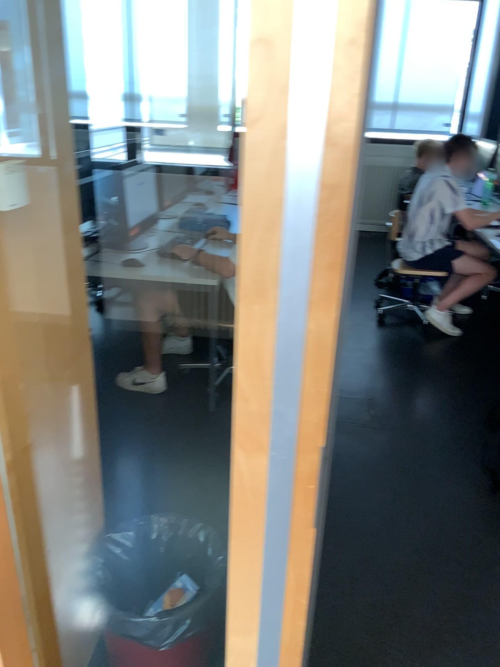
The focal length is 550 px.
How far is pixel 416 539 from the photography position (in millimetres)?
2098

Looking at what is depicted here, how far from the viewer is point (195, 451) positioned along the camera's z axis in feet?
8.45

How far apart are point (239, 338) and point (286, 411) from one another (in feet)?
0.40

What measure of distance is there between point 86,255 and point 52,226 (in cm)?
179

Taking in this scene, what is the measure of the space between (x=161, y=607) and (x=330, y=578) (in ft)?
2.05

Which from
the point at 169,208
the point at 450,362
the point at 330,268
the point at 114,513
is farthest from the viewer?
the point at 169,208

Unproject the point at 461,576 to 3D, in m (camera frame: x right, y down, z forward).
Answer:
(0.75, 0.88, 1.95)

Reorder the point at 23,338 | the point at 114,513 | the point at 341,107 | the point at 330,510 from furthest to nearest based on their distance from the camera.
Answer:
the point at 330,510 → the point at 114,513 → the point at 23,338 → the point at 341,107

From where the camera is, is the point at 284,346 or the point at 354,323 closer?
the point at 284,346

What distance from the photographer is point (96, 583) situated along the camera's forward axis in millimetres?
1494

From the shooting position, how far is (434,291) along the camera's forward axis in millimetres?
4152

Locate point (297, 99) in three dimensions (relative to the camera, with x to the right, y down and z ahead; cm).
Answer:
(5, -24, 58)

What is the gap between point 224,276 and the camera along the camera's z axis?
2688mm

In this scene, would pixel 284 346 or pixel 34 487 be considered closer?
pixel 284 346

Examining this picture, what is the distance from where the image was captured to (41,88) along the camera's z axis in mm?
1070

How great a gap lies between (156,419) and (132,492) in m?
0.66

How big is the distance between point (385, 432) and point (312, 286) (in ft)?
7.43

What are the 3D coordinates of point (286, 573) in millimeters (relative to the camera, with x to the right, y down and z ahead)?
(57, 377, 846)

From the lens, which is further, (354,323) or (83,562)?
(354,323)

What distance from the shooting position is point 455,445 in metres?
2.70

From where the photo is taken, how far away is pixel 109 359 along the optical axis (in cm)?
281

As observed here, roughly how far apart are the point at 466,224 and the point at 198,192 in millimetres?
2039

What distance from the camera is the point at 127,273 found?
2752 millimetres
